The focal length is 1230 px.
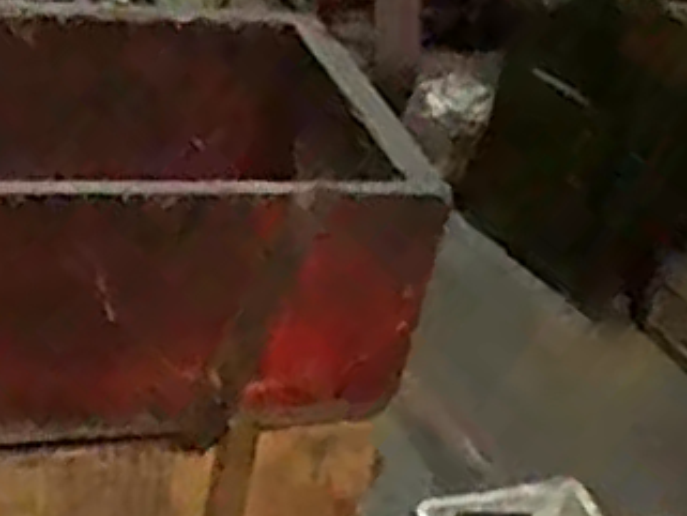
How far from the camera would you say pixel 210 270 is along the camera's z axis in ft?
2.059

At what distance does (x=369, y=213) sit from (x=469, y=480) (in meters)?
0.404

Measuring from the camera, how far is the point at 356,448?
73.9cm

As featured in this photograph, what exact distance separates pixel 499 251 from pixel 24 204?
90.00 inches

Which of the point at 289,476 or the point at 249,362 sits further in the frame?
the point at 289,476

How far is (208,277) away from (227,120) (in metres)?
0.237

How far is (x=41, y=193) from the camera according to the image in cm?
57.4

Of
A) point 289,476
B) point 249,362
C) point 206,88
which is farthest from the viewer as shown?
point 206,88

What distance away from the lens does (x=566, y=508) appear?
0.883 m

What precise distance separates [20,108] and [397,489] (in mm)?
421

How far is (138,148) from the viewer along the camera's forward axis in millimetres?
850

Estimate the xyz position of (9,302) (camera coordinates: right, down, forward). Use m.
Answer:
(-0.165, 0.022, 0.598)

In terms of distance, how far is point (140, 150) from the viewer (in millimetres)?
850

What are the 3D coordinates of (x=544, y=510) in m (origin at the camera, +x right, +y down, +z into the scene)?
(0.142, 0.179, 0.887)

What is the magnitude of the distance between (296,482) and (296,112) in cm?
25.2

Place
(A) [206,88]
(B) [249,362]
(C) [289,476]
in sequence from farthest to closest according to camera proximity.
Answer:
(A) [206,88]
(C) [289,476]
(B) [249,362]

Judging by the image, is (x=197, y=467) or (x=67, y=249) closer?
(x=67, y=249)

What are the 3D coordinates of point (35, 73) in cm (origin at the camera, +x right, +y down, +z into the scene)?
(-20.1, -12.1, 79.6)

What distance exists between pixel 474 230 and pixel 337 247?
2188 millimetres

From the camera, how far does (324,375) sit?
694 mm

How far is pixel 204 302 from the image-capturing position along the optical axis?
25.14 inches

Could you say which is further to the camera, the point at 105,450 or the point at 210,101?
the point at 210,101

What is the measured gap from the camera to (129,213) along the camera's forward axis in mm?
594
